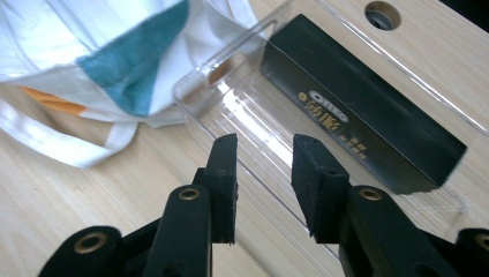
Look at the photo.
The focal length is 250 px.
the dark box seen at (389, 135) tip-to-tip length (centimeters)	18.1
